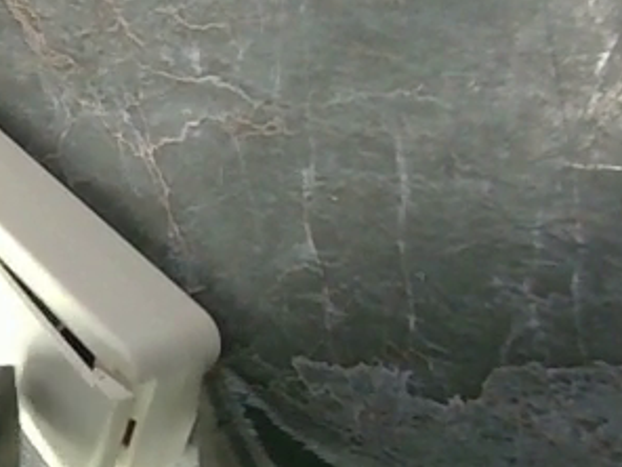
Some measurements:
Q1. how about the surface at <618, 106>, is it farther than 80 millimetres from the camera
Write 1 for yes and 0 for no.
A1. 1

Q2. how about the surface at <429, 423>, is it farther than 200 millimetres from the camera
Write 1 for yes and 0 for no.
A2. 0

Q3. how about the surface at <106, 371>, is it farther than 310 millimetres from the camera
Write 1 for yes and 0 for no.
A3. 0

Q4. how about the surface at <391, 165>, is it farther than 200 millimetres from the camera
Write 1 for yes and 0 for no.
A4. 0

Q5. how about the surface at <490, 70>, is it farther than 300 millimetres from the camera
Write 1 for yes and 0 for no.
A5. 0

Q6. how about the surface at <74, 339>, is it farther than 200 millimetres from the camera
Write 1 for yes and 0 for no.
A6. 0

